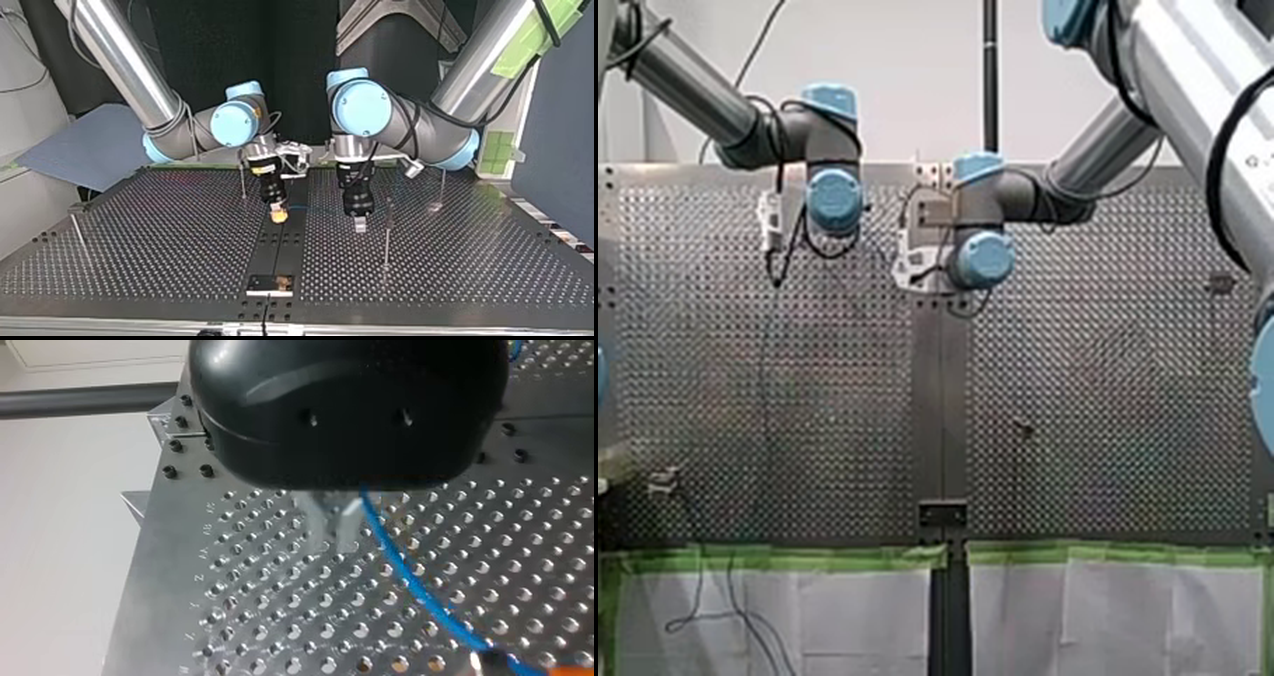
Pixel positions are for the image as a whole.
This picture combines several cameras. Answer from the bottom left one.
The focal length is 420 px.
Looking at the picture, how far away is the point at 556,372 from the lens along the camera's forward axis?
1.266ft

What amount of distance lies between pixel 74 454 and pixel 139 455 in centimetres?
22.4

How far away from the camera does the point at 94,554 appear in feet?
3.820

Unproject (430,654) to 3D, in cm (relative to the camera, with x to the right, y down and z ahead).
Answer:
(7.3, 7.5, 24.1)

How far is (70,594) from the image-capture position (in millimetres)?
1100

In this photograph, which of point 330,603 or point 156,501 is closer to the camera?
point 330,603

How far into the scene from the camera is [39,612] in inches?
42.32

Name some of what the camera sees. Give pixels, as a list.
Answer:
- blue cable (412, 582)

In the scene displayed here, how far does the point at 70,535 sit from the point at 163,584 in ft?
3.564

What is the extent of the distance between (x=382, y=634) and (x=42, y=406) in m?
0.433

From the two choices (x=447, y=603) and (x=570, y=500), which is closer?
(x=447, y=603)

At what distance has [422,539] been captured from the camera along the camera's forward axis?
0.941ft

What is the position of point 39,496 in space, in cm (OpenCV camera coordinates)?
(-80.1, -7.7, 130.7)

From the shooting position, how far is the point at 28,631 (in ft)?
3.428

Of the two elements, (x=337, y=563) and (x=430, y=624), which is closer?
(x=430, y=624)

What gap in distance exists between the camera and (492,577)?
267mm

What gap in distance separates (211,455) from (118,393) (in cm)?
18.4

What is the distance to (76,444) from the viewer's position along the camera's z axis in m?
1.431
